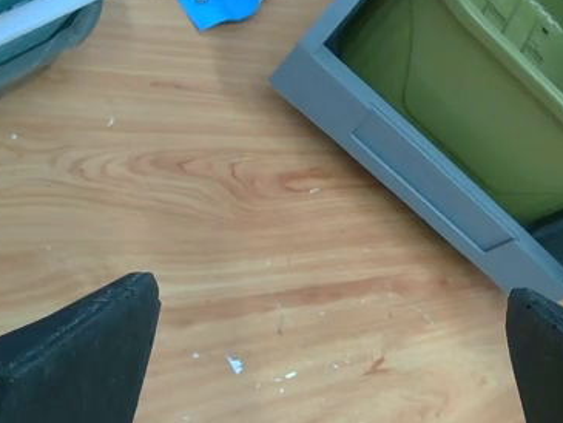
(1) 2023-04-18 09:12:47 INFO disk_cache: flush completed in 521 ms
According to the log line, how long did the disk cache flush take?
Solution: The flush took 521 ms.
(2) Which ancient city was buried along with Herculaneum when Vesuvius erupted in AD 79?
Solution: Pompeii
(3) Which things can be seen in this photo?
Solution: Green bin, grey frame or box, blue piece, part of another container, white scraps, wooden surface, gripper fingers
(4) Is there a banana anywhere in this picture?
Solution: No, there isn't one
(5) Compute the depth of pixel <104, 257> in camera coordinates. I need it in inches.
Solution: about 15.7 inches
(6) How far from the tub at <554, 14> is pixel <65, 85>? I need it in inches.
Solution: about 22.7 inches
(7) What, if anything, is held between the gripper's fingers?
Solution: Nothing
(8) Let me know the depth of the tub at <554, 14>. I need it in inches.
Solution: about 27.9 inches
